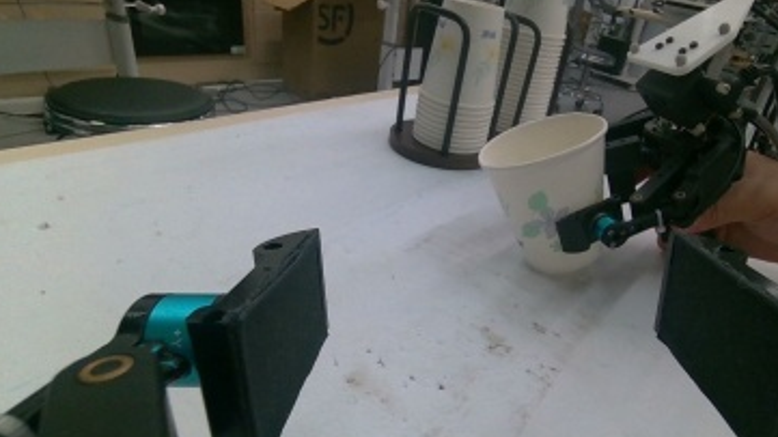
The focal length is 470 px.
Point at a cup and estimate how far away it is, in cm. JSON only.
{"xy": [546, 190], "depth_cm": 26.6}
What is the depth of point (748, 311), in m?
0.074
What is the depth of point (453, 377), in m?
0.218
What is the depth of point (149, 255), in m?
0.256
